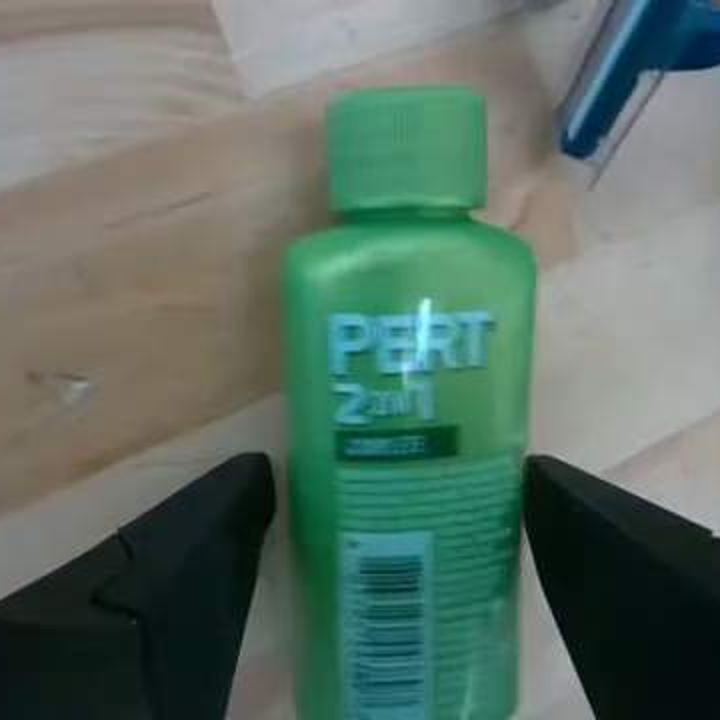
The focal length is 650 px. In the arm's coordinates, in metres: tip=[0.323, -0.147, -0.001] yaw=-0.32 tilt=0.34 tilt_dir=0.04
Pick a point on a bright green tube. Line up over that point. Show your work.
Bright green tube: pixel (411, 441)
Where the gripper would land: (393, 479)
Offset right in the image ≈ -0.009 m (measured in the arm's xy plane; from this camera angle, the point appears right of the landing spot)
Offset up in the image ≈ 0.016 m
Image right, in the arm's axes = (cos(yaw), sin(yaw)) = (cos(-0.32), sin(-0.32)) = (0.949, -0.315)
Image up, in the arm's axes = (-sin(yaw), cos(yaw)) = (0.315, 0.949)
Move = offset right × image right + offset up × image up = -0.009 × (0.949, -0.315) + 0.016 × (0.315, 0.949) = (-0.004, 0.018) m
Goal = tip + move = (0.323, -0.147) + (-0.004, 0.018) = (0.319, -0.129) m
Length of the move = √((-0.004)² + 0.018²) = 0.018 m
Lined up before the move (within 0.02 m)? 0.018 < 0.02, so yes
